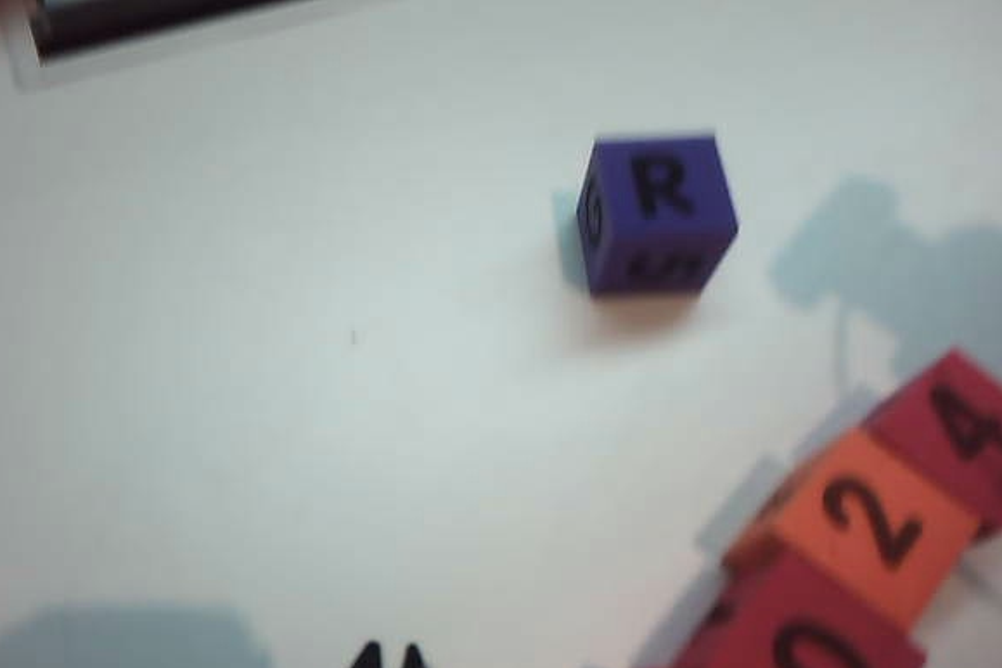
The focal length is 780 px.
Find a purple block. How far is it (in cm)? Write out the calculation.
Location: (656, 218)
Endpoints: (654, 138), (660, 291)
Size in the image = sqrt((660 - 654)^2 + (291 - 138)^2) = 153 px
Real size: about 6.4 cm
Distance from the camera = focal length * real size / size in the image = 780 * 6.4 / 153 = 32.6 cm
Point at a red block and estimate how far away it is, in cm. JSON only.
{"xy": [791, 648], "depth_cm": 23.7}
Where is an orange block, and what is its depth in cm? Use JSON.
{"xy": [857, 513], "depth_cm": 25.6}
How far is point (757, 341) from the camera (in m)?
0.341
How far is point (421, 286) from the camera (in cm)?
34.8
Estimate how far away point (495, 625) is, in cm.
28.5
